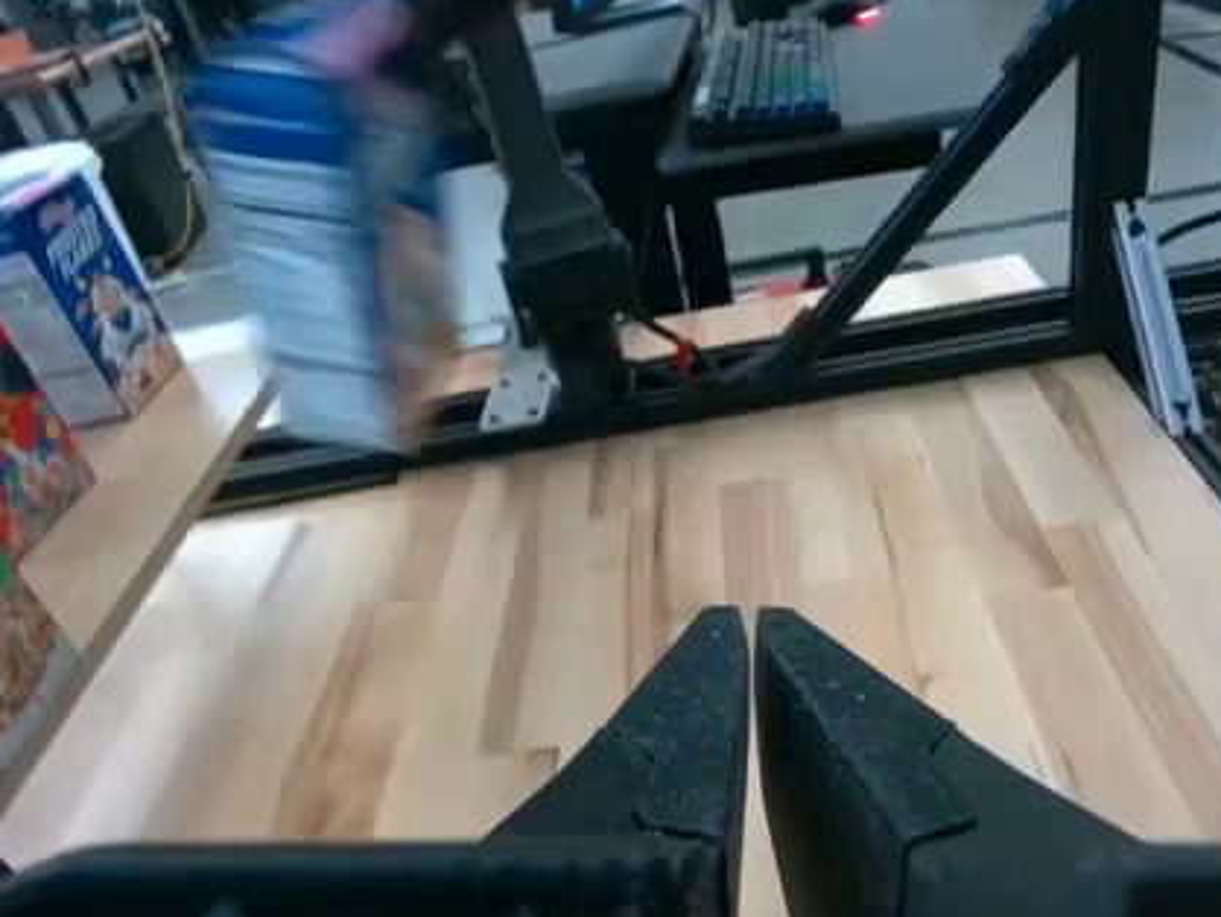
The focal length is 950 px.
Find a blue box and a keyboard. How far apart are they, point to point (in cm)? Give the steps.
Blue box: pixel (33, 240), depth ≈ 47.5 cm
Keyboard: pixel (766, 77), depth ≈ 108.5 cm
Gap in the image plane ≈ 55.7 cm
Depth gap = 108.5 - 47.5 = 61.0 cm
Straight-line distance = √(gap in the image plane² + depth gap²) = √(55.7² + 61.0²) = 82.6 cm
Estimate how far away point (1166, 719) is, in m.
0.411
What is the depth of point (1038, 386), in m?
0.638
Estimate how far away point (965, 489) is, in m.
0.565
